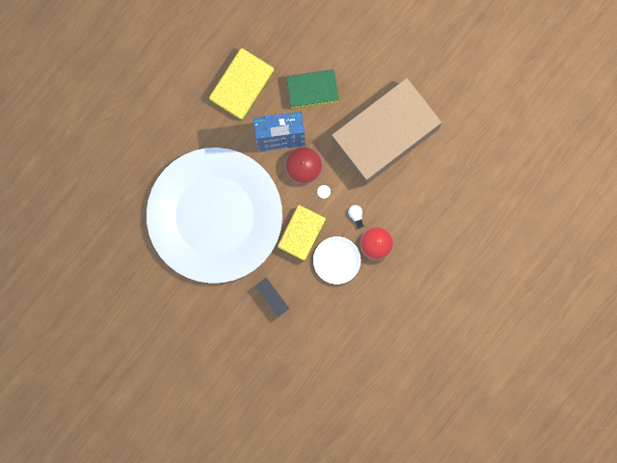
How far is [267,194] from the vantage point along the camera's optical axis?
146.15 inches

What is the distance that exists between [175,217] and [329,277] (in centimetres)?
30.4

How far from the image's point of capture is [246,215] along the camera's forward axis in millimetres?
3719

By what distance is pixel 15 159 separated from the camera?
3736mm

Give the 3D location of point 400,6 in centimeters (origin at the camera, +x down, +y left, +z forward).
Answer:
(-42.0, -17.2, 375.5)

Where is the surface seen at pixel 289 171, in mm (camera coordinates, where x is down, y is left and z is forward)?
(-110, 34, 3679)

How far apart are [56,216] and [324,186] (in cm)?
49.9

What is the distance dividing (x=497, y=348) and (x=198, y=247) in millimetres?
582

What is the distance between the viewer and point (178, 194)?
3722mm

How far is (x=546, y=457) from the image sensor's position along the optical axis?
3.679 m

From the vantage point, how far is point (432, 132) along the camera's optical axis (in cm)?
369.5

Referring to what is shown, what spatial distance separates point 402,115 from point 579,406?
625 mm

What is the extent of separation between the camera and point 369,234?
3667 millimetres

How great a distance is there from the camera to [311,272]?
3.713 m

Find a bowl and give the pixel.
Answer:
(336, 259)
